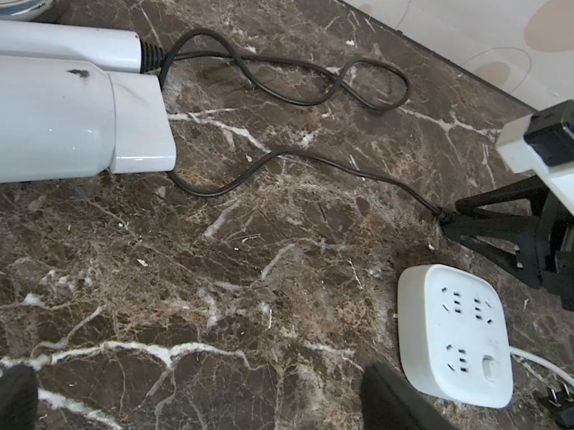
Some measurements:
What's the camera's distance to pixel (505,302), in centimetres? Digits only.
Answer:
44.9
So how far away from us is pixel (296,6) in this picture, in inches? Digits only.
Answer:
15.0
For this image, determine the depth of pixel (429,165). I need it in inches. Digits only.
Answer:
17.2
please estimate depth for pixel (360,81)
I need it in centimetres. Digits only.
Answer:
40.9
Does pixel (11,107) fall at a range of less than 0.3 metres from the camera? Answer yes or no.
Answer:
yes
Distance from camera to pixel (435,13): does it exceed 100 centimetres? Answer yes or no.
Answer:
no
